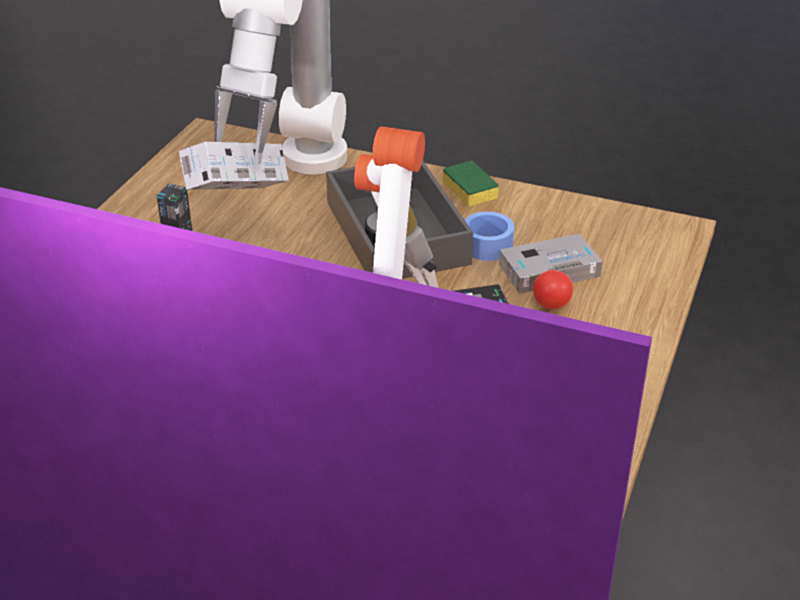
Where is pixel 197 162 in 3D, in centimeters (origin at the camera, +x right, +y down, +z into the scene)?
(-34.6, -23.5, 202.7)

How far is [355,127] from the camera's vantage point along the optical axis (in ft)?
13.941

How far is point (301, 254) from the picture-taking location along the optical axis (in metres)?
2.297

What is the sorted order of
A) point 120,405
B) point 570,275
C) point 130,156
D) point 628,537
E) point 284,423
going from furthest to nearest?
point 130,156 > point 628,537 > point 570,275 > point 120,405 > point 284,423

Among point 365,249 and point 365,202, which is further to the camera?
point 365,202

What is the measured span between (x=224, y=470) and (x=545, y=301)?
65.0 centimetres

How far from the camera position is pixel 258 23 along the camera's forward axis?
202.2cm

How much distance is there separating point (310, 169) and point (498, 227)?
17.63 inches

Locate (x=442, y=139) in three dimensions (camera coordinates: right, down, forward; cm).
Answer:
(15.0, -56.5, 418.0)

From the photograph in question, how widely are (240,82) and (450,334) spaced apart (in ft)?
2.494

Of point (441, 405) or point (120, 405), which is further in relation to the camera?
point (120, 405)

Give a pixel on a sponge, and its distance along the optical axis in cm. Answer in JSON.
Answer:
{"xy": [470, 183], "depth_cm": 243.9}

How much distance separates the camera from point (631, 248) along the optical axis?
2.312 m

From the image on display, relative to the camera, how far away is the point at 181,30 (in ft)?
16.076

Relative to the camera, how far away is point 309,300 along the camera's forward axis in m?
1.598

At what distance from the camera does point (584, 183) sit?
394.6cm

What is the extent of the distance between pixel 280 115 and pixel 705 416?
1361mm

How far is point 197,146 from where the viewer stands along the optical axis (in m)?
2.023
